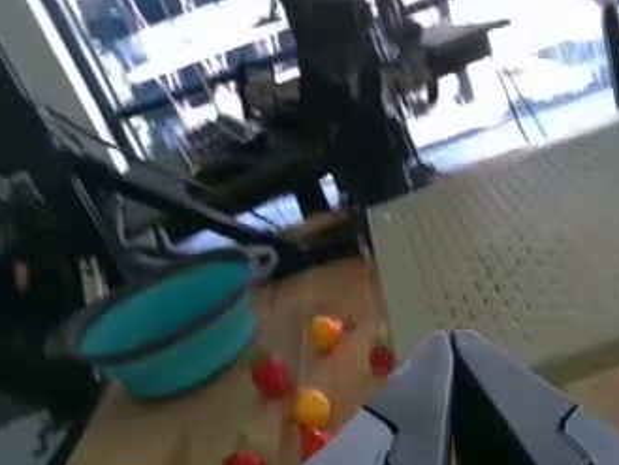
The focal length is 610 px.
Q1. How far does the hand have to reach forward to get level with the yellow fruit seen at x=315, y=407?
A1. 30.5 cm more.

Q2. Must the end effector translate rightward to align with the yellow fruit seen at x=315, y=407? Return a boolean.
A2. False

